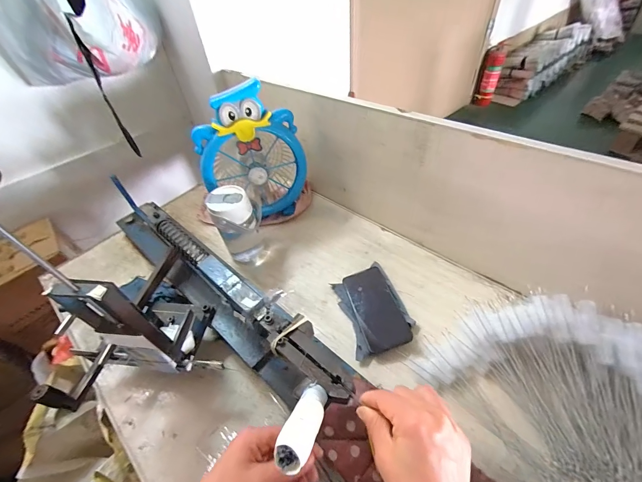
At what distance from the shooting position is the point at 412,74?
2058 mm

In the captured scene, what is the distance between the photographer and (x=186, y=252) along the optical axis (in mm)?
488

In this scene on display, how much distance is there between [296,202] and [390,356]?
0.421 m

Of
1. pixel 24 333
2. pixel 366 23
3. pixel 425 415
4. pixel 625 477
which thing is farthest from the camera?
pixel 366 23

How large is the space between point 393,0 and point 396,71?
38.9 centimetres

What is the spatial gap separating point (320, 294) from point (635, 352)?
1.537ft

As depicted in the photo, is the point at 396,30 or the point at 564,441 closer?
the point at 564,441

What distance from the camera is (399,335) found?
494mm

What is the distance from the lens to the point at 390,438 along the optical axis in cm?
25.9

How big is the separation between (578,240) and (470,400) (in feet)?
0.928

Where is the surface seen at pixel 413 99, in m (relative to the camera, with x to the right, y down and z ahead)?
(0.675, -1.038, 2.191)

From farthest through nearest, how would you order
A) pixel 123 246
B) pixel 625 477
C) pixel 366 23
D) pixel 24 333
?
pixel 366 23 > pixel 24 333 > pixel 123 246 > pixel 625 477

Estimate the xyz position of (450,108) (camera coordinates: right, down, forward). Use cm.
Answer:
(107.1, -109.6, 247.5)

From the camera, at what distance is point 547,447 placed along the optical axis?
392 mm

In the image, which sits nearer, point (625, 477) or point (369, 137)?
point (625, 477)

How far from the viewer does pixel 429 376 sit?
1.487ft

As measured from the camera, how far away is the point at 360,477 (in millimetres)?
355

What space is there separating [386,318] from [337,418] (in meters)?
0.182

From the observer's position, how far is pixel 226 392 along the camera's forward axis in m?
0.485

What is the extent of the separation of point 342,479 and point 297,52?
1327 mm

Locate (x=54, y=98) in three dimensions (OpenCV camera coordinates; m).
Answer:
(-0.650, -0.348, 0.730)

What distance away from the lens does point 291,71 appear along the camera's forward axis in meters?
1.195

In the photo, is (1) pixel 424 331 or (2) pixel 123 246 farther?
(2) pixel 123 246
